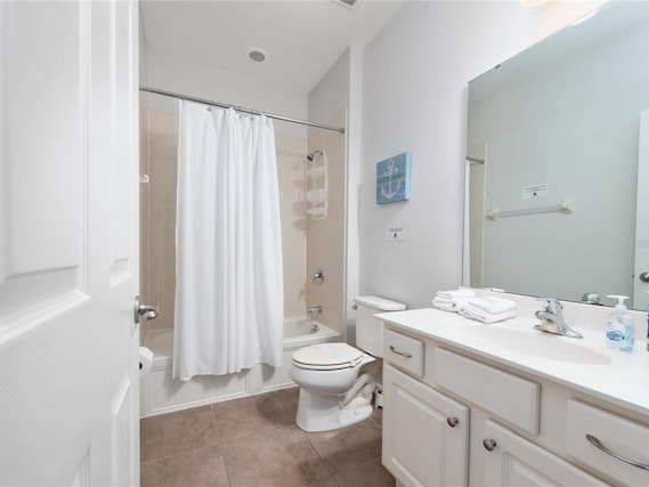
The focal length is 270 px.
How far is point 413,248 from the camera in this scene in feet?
5.34

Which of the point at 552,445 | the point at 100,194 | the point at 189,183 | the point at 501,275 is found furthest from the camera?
the point at 189,183

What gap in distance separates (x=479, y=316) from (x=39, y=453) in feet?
3.94

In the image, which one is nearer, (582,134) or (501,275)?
(582,134)

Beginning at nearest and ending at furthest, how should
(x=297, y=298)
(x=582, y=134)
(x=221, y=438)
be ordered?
1. (x=582, y=134)
2. (x=221, y=438)
3. (x=297, y=298)

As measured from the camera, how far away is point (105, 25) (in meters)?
0.41

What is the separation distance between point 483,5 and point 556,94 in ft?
1.89

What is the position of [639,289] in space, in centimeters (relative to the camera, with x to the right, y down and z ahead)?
(94, 14, 87)

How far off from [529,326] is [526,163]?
64cm

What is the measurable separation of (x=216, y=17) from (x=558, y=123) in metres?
2.01

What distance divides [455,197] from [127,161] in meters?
1.37

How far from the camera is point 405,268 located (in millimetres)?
1675

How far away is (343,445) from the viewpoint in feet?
4.71

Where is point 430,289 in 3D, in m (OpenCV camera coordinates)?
(0.57, 0.25, 1.52)

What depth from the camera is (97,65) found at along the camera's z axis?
37 centimetres

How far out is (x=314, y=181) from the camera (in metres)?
2.55

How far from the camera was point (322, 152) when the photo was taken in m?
2.40

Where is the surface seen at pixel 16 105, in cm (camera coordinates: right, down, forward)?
(-24, -11, 20)

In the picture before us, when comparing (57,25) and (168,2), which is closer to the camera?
(57,25)

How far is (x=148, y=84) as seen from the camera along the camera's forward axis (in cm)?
207

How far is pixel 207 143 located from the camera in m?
1.77

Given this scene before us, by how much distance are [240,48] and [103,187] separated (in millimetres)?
2184
